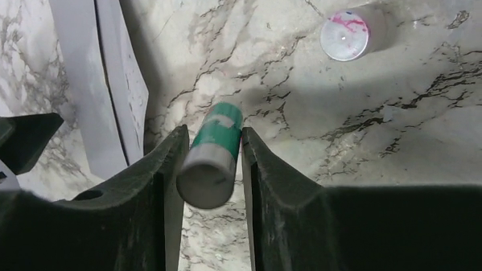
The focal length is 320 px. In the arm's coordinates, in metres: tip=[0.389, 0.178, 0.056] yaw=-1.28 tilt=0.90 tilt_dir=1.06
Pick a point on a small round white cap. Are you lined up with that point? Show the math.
Small round white cap: pixel (345, 35)
Spot straight below the gripper: (265, 113)
Gap right in the image ≈ 0.051 m
Gap up in the image ≈ 0.047 m
Image right, in the arm's axes = (cos(yaw), sin(yaw)) = (cos(-1.28), sin(-1.28)) = (0.287, -0.958)
Image up, in the arm's axes = (-sin(yaw), cos(yaw)) = (0.958, 0.287)
Move = gap right · image right + gap up · image up = 0.051 · (0.287, -0.958) + 0.047 · (0.958, 0.287) = (0.060, -0.035) m
New position = tip + move = (0.389, 0.178) + (0.060, -0.035) = (0.449, 0.143) m
Distance to move = √(0.060² + (-0.035)²) = 0.069 m
Lined up (within 0.02 m)? 0.069 ≥ 0.02, so no
